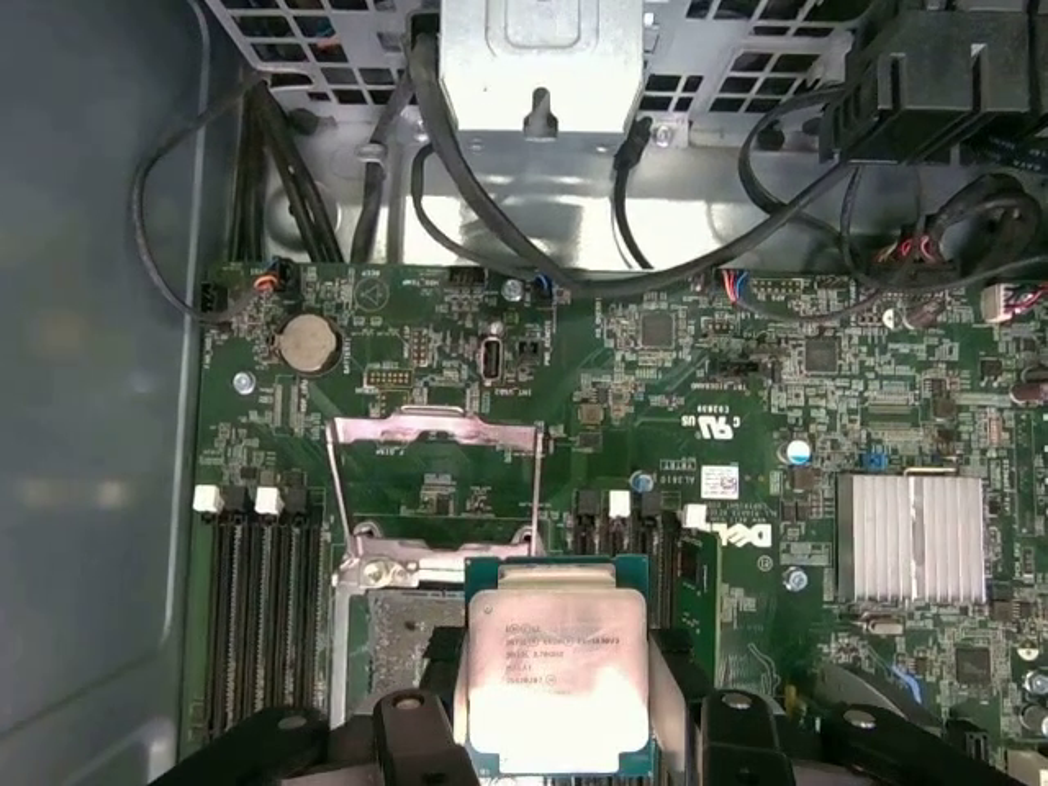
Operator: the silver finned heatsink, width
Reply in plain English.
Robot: The silver finned heatsink is approximately 1.8 inches in width.
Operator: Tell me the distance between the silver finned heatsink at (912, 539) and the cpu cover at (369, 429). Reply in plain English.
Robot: As the crow flies, the silver finned heatsink to the cpu cover is 7.3 inches.
